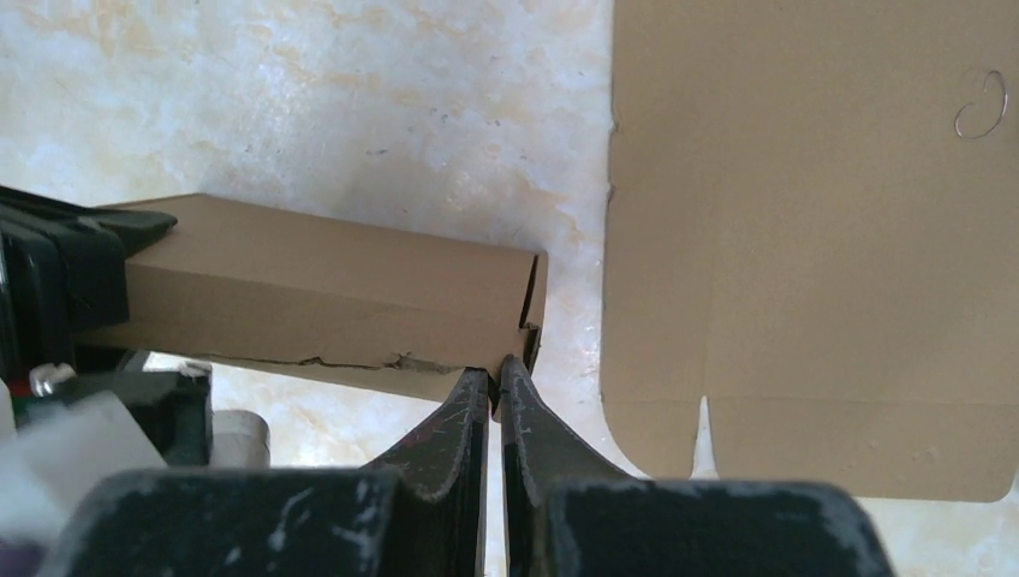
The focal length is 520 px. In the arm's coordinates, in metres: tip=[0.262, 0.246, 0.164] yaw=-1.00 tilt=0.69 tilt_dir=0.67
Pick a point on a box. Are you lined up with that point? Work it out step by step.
Box: at (278, 291)
Going straight down, the gripper lands at: (520, 280)
Gap right in the picture ≈ -0.070 m
Gap up in the picture ≈ 0.017 m (as if seen from straight overhead; perspective puts the point's pixel below the landing spot)
Picture right, in the arm's axes = (cos(yaw), sin(yaw)) = (cos(-1.00), sin(-1.00)) = (0.540, -0.841)
Picture up, in the arm's axes = (-sin(yaw), cos(yaw)) = (0.841, 0.540)
Move = gap right × picture right + gap up × picture up = -0.070 × (0.540, -0.841) + 0.017 × (0.841, 0.540) = (-0.024, 0.068) m
Target = tip + move = (0.262, 0.246) + (-0.024, 0.068) = (0.238, 0.314) m
Distance to move = √((-0.024)² + 0.068²) = 0.072 m
Lined up (within 0.02 m)? 0.072 ≥ 0.02, so no
